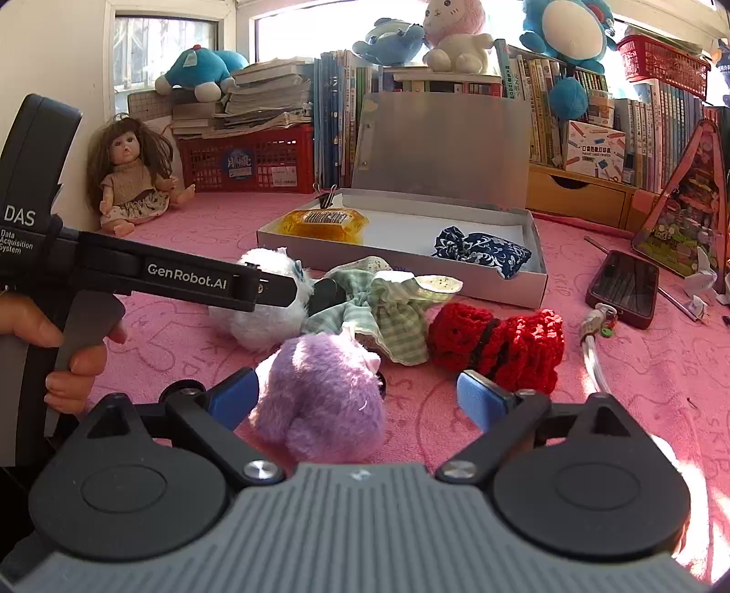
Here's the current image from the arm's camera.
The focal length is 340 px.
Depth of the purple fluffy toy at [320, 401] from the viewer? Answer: Roughly 13.0 centimetres from the viewpoint.
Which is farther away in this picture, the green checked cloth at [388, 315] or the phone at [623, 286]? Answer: My answer is the phone.
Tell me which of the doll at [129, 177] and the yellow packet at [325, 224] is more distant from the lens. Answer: That's the doll.
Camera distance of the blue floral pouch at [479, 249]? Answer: Its depth is about 30.9 centimetres.
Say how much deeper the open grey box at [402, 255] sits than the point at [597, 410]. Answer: Around 23.2 centimetres deeper.
